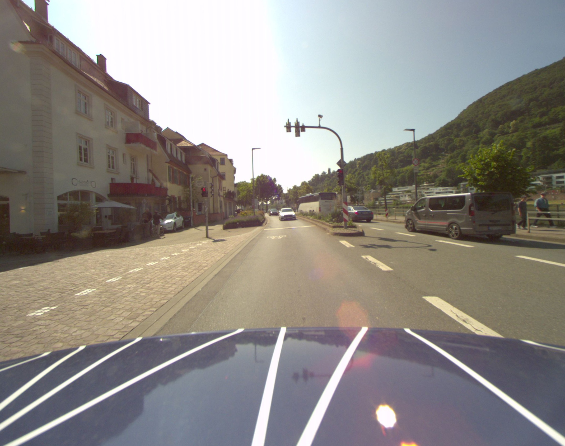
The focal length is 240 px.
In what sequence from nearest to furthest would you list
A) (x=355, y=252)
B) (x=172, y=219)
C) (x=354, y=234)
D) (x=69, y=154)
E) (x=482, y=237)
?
(x=355, y=252), (x=482, y=237), (x=354, y=234), (x=69, y=154), (x=172, y=219)

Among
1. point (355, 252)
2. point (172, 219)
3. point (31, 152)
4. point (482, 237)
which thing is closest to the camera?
point (355, 252)

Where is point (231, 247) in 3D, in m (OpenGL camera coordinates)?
(-2.16, -1.02, -10.30)

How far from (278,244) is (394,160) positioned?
20.2 m

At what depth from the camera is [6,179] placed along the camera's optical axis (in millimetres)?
12822

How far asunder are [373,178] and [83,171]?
25573 millimetres

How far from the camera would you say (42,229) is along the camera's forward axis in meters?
13.0

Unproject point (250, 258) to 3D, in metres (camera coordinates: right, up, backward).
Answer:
(-1.06, -1.16, -7.99)

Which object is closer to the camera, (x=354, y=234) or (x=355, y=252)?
(x=355, y=252)

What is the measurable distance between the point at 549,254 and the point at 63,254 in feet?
60.5

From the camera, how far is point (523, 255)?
7.45 m

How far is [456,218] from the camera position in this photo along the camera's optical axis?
9.76 meters

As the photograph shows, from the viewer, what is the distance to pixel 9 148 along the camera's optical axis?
41.7ft

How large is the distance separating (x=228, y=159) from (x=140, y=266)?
52.0m

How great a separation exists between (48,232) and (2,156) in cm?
476

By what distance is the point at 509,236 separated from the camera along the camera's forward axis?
28.9ft

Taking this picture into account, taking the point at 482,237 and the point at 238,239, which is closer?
the point at 482,237

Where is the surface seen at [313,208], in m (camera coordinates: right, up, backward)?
(4.46, 2.21, -34.48)

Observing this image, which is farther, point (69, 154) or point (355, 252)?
point (69, 154)

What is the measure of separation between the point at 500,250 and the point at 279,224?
53.1 ft

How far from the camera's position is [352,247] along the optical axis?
357 inches

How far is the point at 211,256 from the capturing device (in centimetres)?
858

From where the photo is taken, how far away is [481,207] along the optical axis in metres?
8.81
